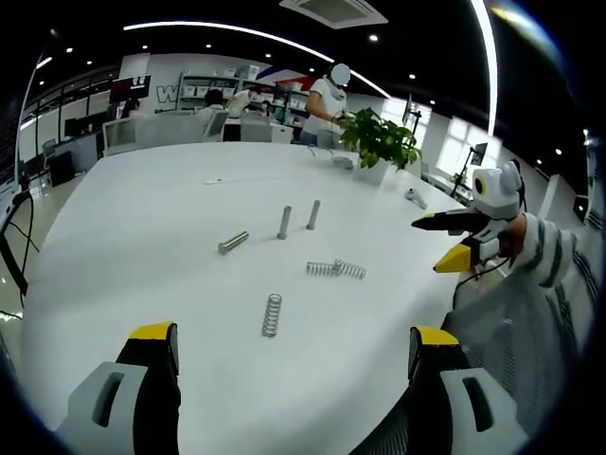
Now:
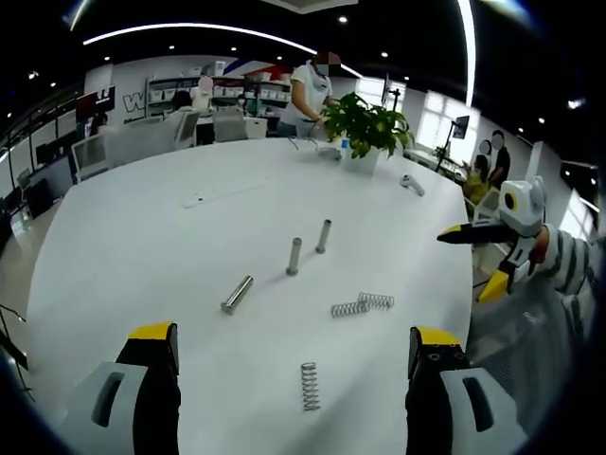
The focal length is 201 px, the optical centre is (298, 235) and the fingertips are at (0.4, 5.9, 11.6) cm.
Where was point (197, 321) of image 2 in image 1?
[196, 256]
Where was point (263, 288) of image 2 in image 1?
[256, 243]
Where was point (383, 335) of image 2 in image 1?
[350, 296]
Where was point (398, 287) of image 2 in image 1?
[374, 266]
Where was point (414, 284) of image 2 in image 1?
[391, 267]
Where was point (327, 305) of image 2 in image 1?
[304, 263]
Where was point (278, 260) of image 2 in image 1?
[273, 227]
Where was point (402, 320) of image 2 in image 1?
[372, 290]
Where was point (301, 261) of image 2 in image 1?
[291, 230]
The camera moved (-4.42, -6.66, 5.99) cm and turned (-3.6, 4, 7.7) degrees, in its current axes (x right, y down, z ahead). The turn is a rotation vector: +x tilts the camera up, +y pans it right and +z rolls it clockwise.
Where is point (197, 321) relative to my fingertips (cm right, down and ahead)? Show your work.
In image 1: (196, 256)
Lens distortion: too large to triangulate
Depth ~ 19.7 cm
Right of the camera ~ -11.8 cm
Down from the camera ~ 10.0 cm
From the fingertips = (right, down, depth) - fingertips = (-11.8, 10.0, 19.7) - (0.4, 5.9, 11.6) = (-12.2, 4.1, 8.1) cm
Is that point where the fingertips would close? no
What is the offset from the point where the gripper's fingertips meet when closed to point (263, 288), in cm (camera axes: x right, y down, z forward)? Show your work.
In image 1: (256, 243)
Lens distortion: small
Without the rotation = (256, 243) rotated by (3.6, -4, -7.7) degrees = (242, 237)
Shift in y = 237 - 288 = -51 px
Pixels from centre = 237 - 235 = 2 px
Depth = (focal length * move down - pixels from centre * move ahead) / shift = (201 * (-6.66) - 2 * 5.99) / (-51) = (-1338.66 - 11.98) / (-51) = -1350.64 / (-51) = 26.5 cm
Right of the camera ~ -4.8 cm
Down from the camera ~ 7.2 cm
From the fingertips = (right, down, depth) - fingertips = (-4.8, 7.2, 26.5) - (0.4, 5.9, 11.6) = (-5.2, 1.3, 14.9) cm
Is that point where the fingertips would close? no
